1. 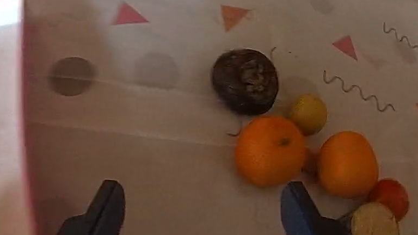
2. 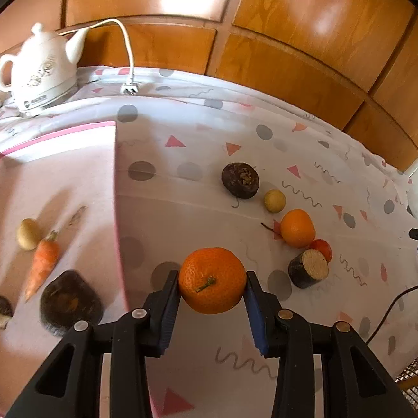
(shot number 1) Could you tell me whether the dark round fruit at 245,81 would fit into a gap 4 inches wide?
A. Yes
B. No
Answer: A.
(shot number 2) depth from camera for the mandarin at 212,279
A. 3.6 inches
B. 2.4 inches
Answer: A.
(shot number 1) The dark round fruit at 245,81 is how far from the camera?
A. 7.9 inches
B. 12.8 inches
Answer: A.
